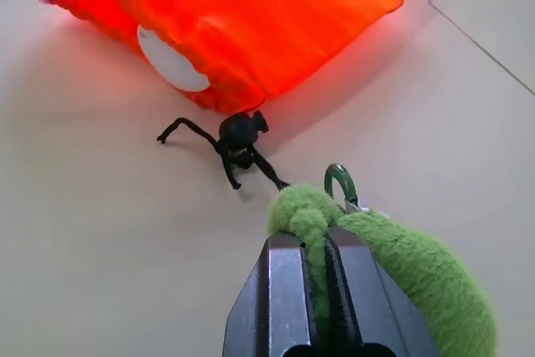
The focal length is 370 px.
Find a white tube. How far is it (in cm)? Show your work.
Position in the image: (174, 62)
Edge pixels: (137, 32), (199, 91)
Size in pixels = √((199 - 137)² + (91 - 32)²) = 86 px
Physical size ≈ 4.0 cm
Depth = focal length · physical size / size in pixels = 370 · 4.0 / 86 = 17.2 cm
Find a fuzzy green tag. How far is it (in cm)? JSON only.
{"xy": [417, 280], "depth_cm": 8.9}
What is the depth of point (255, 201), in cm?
16.1
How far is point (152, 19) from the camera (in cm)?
16.1
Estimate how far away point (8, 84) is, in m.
0.17
